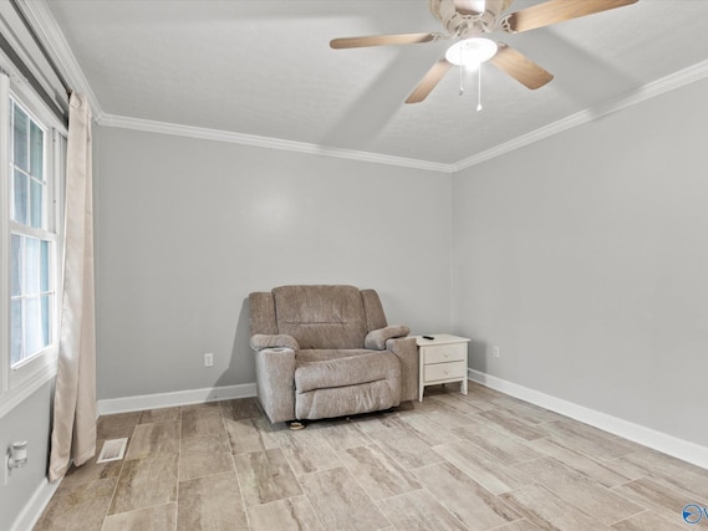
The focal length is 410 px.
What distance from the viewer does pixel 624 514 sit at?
199 cm

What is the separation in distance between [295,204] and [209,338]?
1505mm

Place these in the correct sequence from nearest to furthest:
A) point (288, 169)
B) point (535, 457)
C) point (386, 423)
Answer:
point (535, 457) < point (386, 423) < point (288, 169)

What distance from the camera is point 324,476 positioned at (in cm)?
238

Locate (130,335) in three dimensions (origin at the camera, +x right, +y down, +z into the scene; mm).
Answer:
(-1898, 590, 3489)

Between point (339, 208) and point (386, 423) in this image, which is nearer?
point (386, 423)

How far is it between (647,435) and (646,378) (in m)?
0.38

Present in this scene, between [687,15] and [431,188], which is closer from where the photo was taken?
[687,15]

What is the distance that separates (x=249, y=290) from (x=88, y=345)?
151cm

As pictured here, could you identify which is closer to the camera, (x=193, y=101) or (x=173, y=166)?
(x=193, y=101)

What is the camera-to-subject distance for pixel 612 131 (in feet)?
9.87

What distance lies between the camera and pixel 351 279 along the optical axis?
14.0 feet

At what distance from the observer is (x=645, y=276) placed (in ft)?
9.21

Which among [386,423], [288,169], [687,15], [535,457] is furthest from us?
[288,169]

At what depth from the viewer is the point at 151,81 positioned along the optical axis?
276cm

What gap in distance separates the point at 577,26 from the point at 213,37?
1920 mm

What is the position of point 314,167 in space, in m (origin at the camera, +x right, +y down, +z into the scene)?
(-0.40, -1.00, 4.14)

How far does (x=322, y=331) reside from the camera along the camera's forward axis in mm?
3776

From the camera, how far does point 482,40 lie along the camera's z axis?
1.77m

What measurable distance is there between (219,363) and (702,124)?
4027 millimetres

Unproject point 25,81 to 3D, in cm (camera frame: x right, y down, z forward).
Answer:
(-160, -90, 201)

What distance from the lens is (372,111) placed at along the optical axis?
321 centimetres

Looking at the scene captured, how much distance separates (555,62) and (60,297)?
337cm
